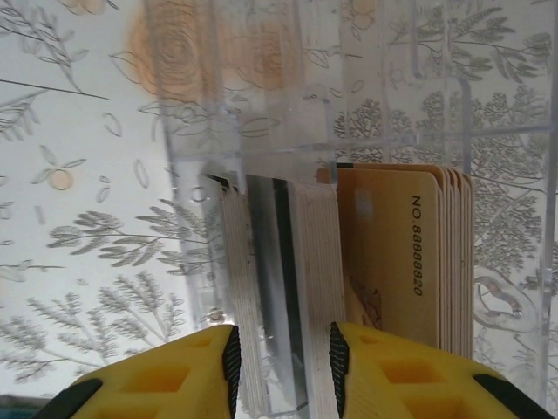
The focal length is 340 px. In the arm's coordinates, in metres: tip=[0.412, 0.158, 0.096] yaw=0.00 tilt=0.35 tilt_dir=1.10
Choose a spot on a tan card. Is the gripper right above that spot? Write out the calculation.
Tan card: at (388, 207)
Where the gripper would land: (279, 322)
Gap right in the picture ≈ 0.027 m
Gap up in the picture ≈ 0.036 m
Picture right, in the arm's axes = (cos(yaw), sin(yaw)) = (cos(0.00), sin(0.00)) = (1.000, 0.000)
Picture up, in the arm's axes = (-sin(yaw), cos(yaw)) = (0.000, 1.000)
Move = gap right · picture right + gap up · picture up = 0.027 · (1.000, 0.000) + 0.036 · (0.000, 1.000) = (0.027, 0.036) m
Target = tip + move = (0.412, 0.158) + (0.027, 0.036) = (0.439, 0.194) m
Distance to move = √(0.027² + 0.036²) = 0.045 m
Lined up (within 0.02 m)? 0.045 ≥ 0.02, so no
